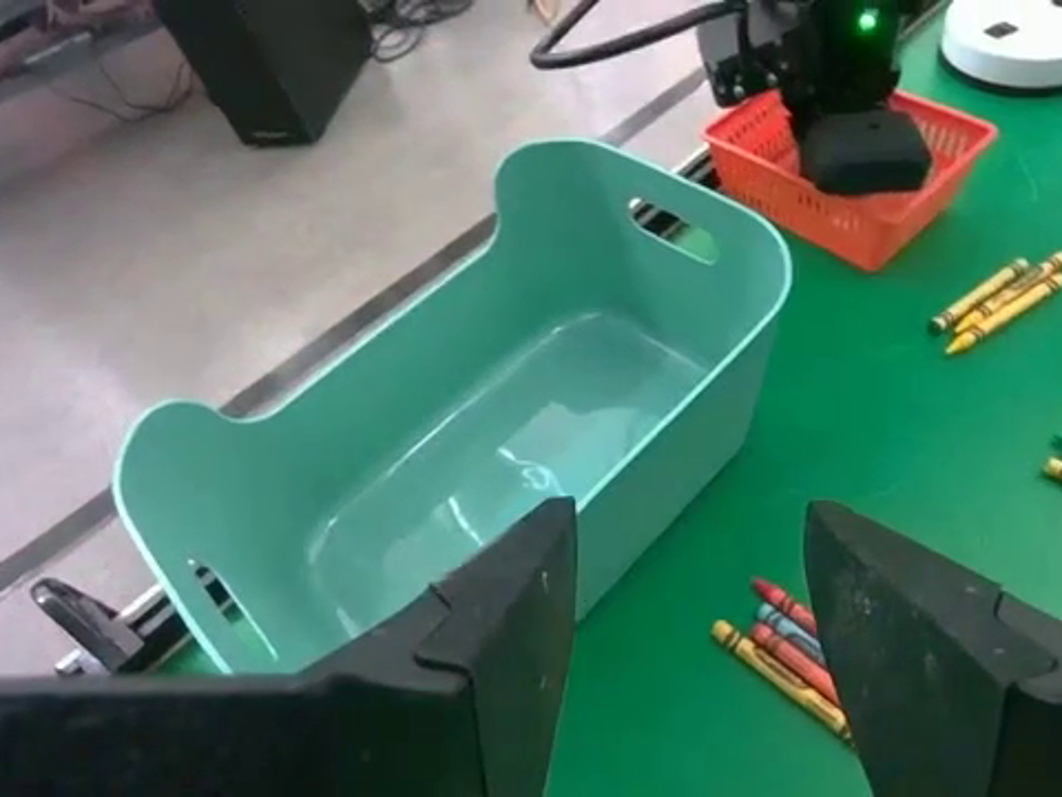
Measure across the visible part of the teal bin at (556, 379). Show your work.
Actual size ≈ 27.6 cm
Edge pixels: (195, 634), (772, 226)
Apparent size = √((772 - 195)² + (634 - 226)²) = 707 px
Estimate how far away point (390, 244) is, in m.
1.915
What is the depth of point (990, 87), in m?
0.547
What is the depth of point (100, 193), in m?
2.290
